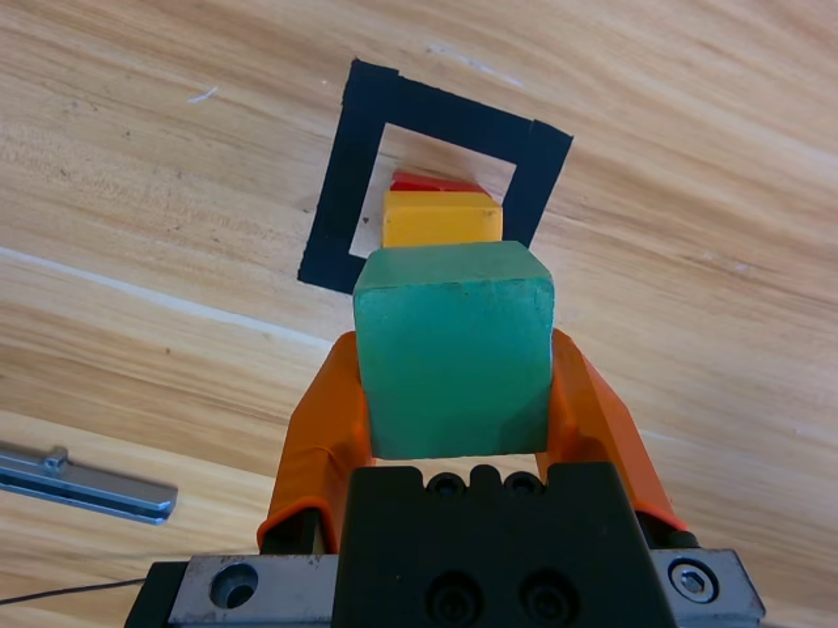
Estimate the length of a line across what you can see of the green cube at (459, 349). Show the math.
Real size ≈ 4.2 cm
Edge pixels: (359, 355), (551, 345)
Size in the image = √((551 - 359)² + (355 - 345)²) = 192 px
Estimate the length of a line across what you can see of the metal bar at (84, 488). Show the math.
Real size ≈ 2.2 cm
Edge pixels: (80, 506), (90, 464)
Size in the image = √((90 - 80)² + (506 - 464)²) = 43 px
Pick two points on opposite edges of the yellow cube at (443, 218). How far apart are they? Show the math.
Real size ≈ 3.7 cm
Edge pixels: (384, 218), (502, 218)
Size in the image = 502 - 384 = 118 px
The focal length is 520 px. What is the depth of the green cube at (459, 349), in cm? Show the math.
Depth = focal length · real size / size in the image = 520 · 4.2 / 192 = 11.4 cm
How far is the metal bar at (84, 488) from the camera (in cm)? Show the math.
Depth = focal length · real size / size in the image = 520 · 2.2 / 43 = 26.6 cm
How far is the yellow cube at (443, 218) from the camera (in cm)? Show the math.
Depth = focal length · real size / size in the image = 520 · 3.7 / 118 = 16.3 cm
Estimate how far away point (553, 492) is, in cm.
7.7
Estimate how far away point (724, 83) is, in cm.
22.5
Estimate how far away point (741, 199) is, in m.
0.24
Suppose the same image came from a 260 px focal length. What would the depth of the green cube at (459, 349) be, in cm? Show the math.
Depth = focal length · real size / size in the image = 260 · 4.2 / 192 = 5.7 cm
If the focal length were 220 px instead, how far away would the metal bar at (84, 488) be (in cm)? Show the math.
Depth = focal length · real size / size in the image = 220 · 2.2 / 43 = 11.3 cm
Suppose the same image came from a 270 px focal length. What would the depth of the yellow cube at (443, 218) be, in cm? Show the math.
Depth = focal length · real size / size in the image = 270 · 3.7 / 118 = 8.5 cm
